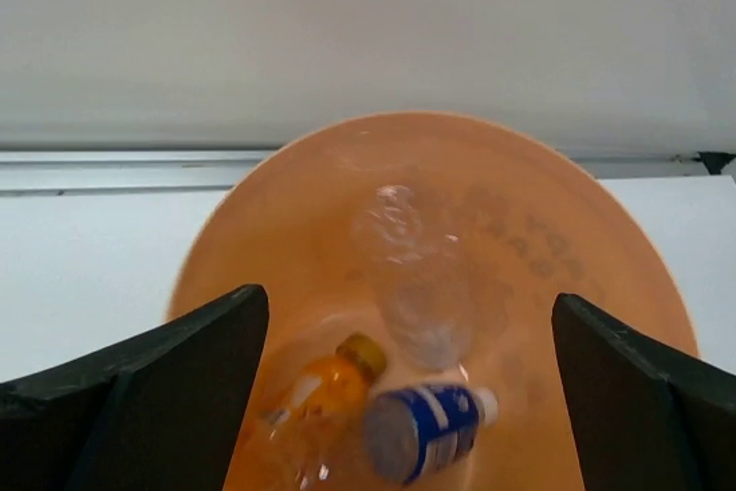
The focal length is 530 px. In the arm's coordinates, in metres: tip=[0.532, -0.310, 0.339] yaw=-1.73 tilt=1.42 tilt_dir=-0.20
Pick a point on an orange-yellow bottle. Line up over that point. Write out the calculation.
Orange-yellow bottle: at (315, 407)
Where the gripper would land: (307, 460)
Offset right in the picture ≈ -0.003 m
Offset up in the picture ≈ 0.027 m
Picture right, in the arm's axes = (cos(yaw), sin(yaw)) = (cos(-1.73), sin(-1.73)) = (-0.159, -0.987)
Picture up, in the arm's axes = (-sin(yaw), cos(yaw)) = (0.987, -0.159)
Move = offset right × picture right + offset up × picture up = -0.003 × (-0.159, -0.987) + 0.027 × (0.987, -0.159) = (0.027, -0.001) m
Goal = tip + move = (0.532, -0.310) + (0.027, -0.001) = (0.559, -0.311) m
Length of the move = √(0.027² + (-0.001)²) = 0.027 m
Already lined up (within 0.02 m)? 0.027 ≥ 0.02, so no
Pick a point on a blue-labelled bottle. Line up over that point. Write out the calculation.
Blue-labelled bottle: at (422, 428)
Where the gripper would land: (307, 460)
Offset right in the picture ≈ 0.064 m
Offset up in the picture ≈ 0.008 m
Picture right, in the arm's axes = (cos(yaw), sin(yaw)) = (cos(-1.73), sin(-1.73)) = (-0.159, -0.987)
Picture up, in the arm's axes = (-sin(yaw), cos(yaw)) = (0.987, -0.159)
Move = offset right × picture right + offset up × picture up = 0.064 × (-0.159, -0.987) + 0.008 × (0.987, -0.159) = (-0.002, -0.064) m
Goal = tip + move = (0.532, -0.310) + (-0.002, -0.064) = (0.530, -0.374) m
Length of the move = √((-0.002)² + (-0.064)²) = 0.064 m
Already lined up (within 0.02 m)? 0.064 ≥ 0.02, so no
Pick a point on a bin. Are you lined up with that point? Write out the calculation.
Bin: at (603, 266)
Where the gripper would land: (307, 460)
Offset right in the picture ≈ 0.132 m
Offset up in the picture ≈ 0.077 m
Picture right, in the arm's axes = (cos(yaw), sin(yaw)) = (cos(-1.73), sin(-1.73)) = (-0.159, -0.987)
Picture up, in the arm's axes = (-sin(yaw), cos(yaw)) = (0.987, -0.159)
Move = offset right × picture right + offset up × picture up = 0.132 × (-0.159, -0.987) + 0.077 × (0.987, -0.159) = (0.055, -0.143) m
Goal = tip + move = (0.532, -0.310) + (0.055, -0.143) = (0.587, -0.453) m
Length of the move = √(0.055² + (-0.143)²) = 0.153 m
Lined up (within 0.02 m)? 0.153 ≥ 0.02, so no
